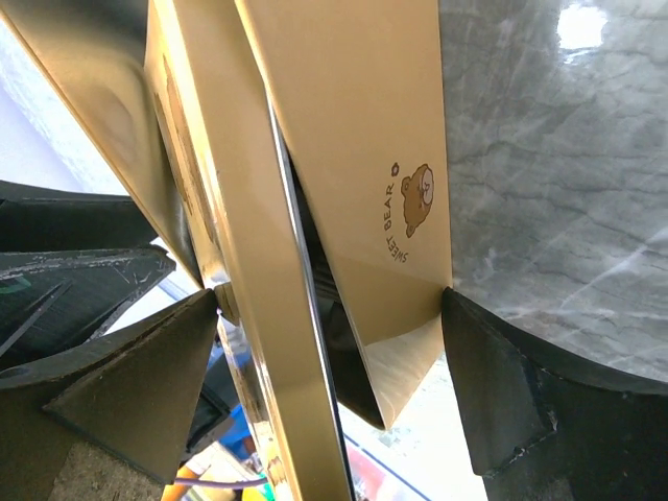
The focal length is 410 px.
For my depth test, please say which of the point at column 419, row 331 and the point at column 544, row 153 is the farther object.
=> The point at column 419, row 331.
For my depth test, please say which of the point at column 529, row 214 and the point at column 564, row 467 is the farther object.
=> The point at column 529, row 214.
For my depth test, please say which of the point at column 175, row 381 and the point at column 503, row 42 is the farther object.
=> The point at column 175, row 381.
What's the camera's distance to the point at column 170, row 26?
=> 6.4 centimetres.
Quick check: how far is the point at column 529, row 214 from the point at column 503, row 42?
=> 4.5 centimetres.
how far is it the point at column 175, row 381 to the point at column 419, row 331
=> 7.5 centimetres.
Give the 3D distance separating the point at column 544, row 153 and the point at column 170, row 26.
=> 8.2 centimetres.
